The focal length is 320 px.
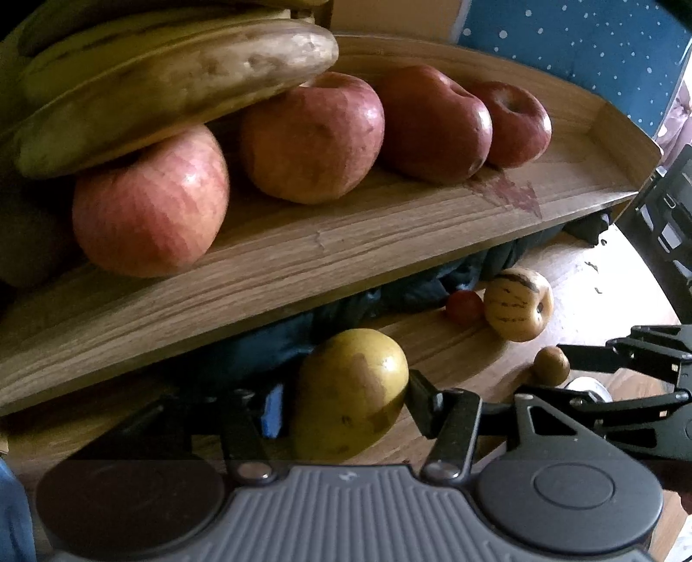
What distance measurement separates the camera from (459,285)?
20.0 centimetres

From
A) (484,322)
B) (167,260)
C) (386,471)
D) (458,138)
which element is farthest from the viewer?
(484,322)

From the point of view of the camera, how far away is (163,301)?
4.41 inches

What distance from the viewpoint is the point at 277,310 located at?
0.122 metres

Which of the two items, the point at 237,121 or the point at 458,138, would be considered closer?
the point at 237,121

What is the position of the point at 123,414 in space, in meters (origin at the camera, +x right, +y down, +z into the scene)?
(-0.128, 0.065, 0.141)

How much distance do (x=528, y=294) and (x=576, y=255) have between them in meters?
0.163

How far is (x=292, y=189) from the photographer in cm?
12.6

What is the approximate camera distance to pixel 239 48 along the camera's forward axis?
6.2 cm

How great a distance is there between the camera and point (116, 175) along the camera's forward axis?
0.074m

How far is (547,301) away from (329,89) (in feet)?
0.585

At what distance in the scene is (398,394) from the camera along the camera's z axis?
12.0cm

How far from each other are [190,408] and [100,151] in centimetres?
8.1

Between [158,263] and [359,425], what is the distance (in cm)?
9.3

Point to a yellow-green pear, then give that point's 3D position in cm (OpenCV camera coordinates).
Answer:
[349,389], at (0.0, 3.3, 11.5)

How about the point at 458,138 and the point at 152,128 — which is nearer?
the point at 152,128

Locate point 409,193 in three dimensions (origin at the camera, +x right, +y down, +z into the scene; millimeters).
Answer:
(32, -57, 163)

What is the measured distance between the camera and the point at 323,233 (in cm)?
14.0
